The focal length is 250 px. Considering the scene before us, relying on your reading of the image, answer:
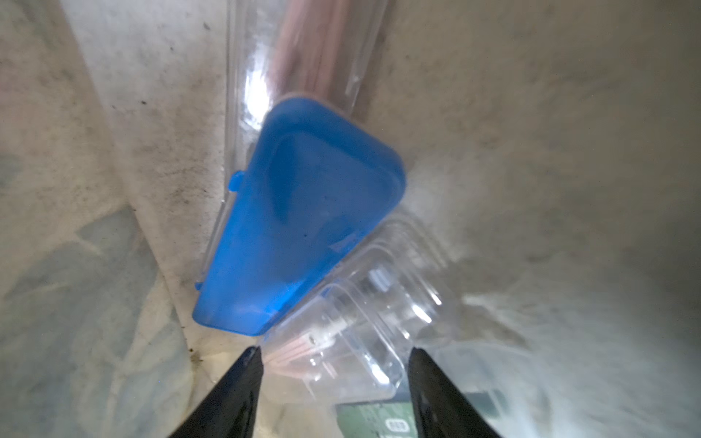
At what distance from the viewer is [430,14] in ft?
0.224

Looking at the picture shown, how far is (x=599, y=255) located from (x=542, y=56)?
0.052 m

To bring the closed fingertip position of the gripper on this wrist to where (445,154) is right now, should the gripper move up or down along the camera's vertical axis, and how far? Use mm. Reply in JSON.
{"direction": "up", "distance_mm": 71}

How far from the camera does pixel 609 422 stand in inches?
3.14

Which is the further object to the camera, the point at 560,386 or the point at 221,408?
the point at 560,386

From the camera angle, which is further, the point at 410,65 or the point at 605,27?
the point at 410,65

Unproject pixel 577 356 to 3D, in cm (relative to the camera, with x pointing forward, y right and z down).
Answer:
(7.9, 7.6, 4.1)

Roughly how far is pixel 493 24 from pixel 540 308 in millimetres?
81

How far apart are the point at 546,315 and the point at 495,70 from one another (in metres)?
0.073

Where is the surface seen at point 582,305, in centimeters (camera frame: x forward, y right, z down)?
(7.4, 7.3, 2.4)

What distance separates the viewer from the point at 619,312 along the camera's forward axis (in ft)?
0.226

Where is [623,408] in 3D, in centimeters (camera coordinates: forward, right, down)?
(7.6, 8.7, 5.5)

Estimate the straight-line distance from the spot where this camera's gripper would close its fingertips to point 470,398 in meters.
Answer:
0.066

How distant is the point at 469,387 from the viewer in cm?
11.0

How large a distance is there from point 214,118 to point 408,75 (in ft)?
0.233

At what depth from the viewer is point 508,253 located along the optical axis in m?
0.082

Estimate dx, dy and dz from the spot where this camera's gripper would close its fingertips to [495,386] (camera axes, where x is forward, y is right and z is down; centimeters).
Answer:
(0.7, 6.4, 1.4)

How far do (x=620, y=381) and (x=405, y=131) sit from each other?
0.097 meters

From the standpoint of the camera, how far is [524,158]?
7.0cm

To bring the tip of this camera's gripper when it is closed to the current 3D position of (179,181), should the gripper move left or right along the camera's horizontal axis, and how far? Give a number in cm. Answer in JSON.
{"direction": "left", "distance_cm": 7.3}

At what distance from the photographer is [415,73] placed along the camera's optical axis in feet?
0.253

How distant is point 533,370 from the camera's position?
89mm

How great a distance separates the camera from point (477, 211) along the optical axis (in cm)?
8.3

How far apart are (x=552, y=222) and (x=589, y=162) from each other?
0.056ft
